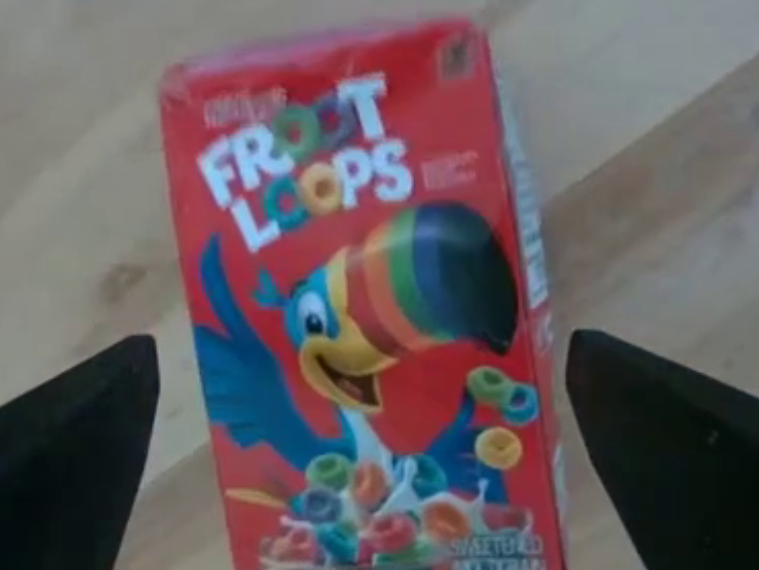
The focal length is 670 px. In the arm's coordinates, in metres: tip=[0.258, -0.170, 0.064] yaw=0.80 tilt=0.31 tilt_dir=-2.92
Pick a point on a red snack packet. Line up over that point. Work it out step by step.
Red snack packet: at (358, 212)
Going straight down, the gripper lands at: (389, 298)
Offset right in the picture: about -0.007 m
Offset up in the picture: about 0.018 m
Picture right, in the arm's axes = (cos(yaw), sin(yaw)) = (cos(0.80), sin(0.80)) = (0.697, 0.717)
Picture up, in the arm's axes = (-sin(yaw), cos(yaw)) = (-0.717, 0.697)
Move = offset right * picture right + offset up * picture up = -0.007 * (0.697, 0.717) + 0.018 * (-0.717, 0.697) = (-0.018, 0.008) m
Target = tip + move = (0.258, -0.170) + (-0.018, 0.008) = (0.240, -0.162) m
Length of the move = sqrt((-0.018)^2 + 0.008^2) = 0.01970 m
Lined up before the move (within 0.02 m)? 0.01970 < 0.02, so yes
